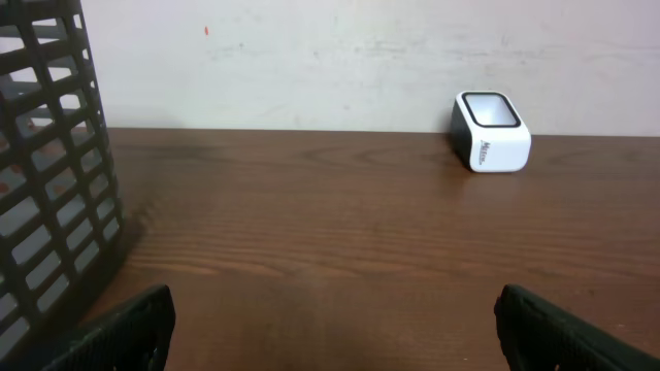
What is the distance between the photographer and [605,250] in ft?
1.163

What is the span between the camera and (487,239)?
0.365m

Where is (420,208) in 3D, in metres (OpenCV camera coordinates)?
(0.107, 0.028, 0.409)

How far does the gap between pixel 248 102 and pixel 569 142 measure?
570mm

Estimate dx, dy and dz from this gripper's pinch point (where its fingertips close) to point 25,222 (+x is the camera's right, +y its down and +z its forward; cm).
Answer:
(-19.3, -1.1, 11.4)

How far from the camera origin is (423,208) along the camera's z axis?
40.9 cm

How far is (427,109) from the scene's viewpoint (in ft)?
1.978

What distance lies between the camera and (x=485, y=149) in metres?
0.475

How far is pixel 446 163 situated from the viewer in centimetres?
50.9

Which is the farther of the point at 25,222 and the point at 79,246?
the point at 79,246

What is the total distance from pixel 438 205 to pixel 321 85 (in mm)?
298

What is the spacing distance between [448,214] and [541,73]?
36.1cm

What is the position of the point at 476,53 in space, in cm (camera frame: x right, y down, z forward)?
(23.9, -22.0, 55.1)

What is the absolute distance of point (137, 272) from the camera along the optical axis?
12.32 inches

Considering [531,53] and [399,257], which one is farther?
[531,53]

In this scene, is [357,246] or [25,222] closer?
[25,222]

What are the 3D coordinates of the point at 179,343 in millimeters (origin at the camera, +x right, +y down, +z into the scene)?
(-117, 121, 255)

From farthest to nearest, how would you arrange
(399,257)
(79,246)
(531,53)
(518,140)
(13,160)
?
(531,53) > (518,140) > (399,257) > (79,246) > (13,160)

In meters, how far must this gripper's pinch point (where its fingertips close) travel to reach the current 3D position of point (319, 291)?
0.215

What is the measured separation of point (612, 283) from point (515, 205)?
129mm

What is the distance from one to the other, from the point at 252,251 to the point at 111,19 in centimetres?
46.0

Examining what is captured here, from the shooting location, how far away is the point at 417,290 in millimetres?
305

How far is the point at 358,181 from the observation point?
0.456 m

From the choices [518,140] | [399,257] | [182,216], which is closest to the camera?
[399,257]

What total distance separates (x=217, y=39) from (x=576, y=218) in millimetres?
571

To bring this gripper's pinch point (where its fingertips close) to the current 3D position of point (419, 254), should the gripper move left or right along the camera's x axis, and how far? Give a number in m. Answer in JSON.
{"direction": "right", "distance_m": 0.090}

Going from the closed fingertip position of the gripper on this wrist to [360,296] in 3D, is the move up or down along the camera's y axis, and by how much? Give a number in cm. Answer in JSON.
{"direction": "down", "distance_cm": 6.4}
